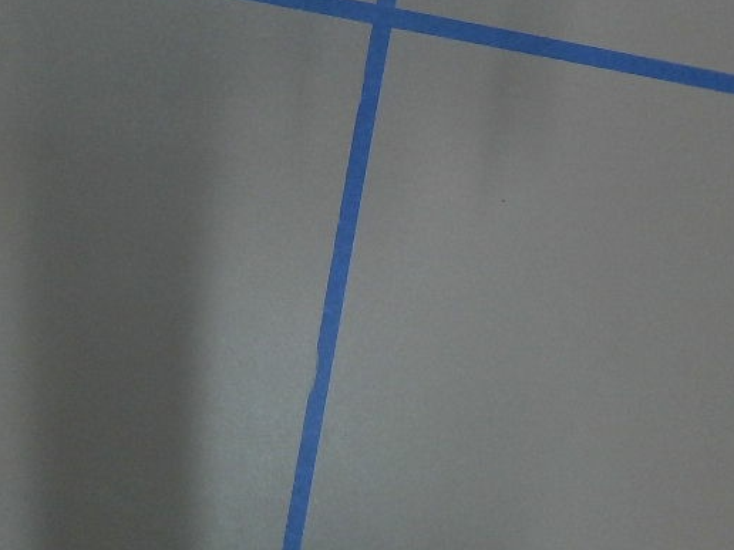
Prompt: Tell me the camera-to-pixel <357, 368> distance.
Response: around 365 mm

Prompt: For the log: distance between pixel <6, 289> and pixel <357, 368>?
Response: around 190 mm

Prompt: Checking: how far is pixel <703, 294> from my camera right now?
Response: around 376 mm

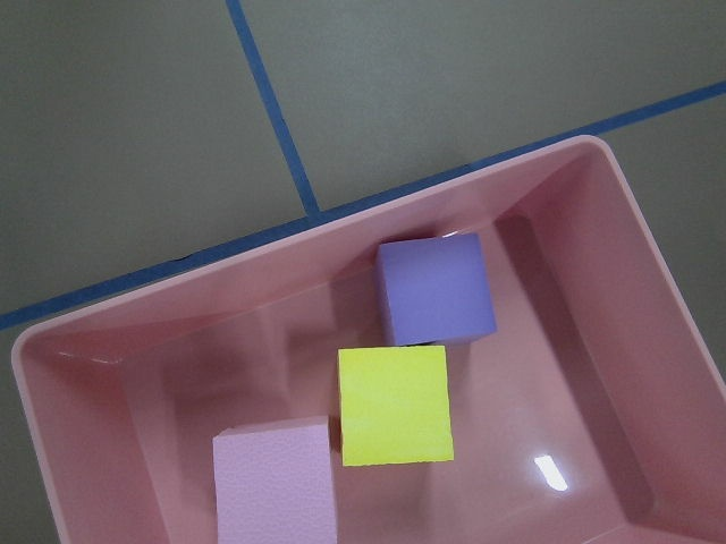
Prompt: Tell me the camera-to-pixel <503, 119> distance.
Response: around 405 mm

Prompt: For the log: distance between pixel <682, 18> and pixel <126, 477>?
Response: around 537 mm

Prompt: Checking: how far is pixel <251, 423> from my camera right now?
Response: around 345 mm

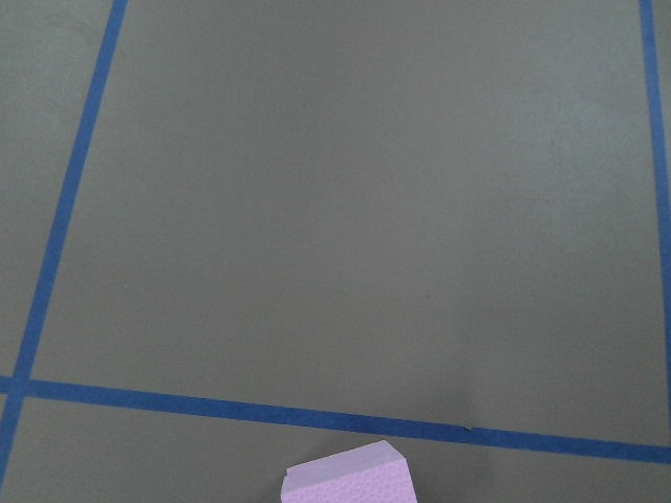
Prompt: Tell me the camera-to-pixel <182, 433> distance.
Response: around 287 mm

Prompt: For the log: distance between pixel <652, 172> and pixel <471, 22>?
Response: around 172 mm

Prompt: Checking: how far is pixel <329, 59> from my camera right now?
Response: around 352 mm

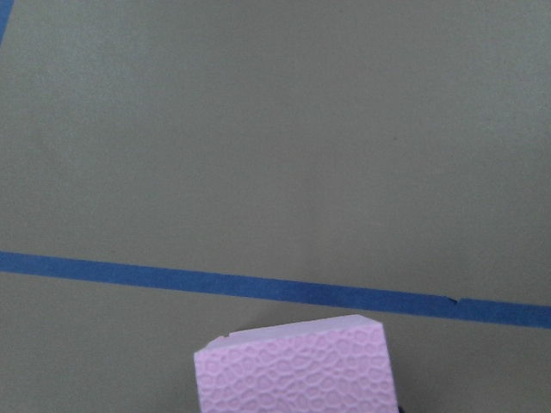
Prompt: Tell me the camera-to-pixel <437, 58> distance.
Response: around 215 mm

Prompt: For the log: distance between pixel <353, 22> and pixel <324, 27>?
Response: around 17 mm

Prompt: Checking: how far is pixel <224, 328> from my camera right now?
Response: around 192 mm

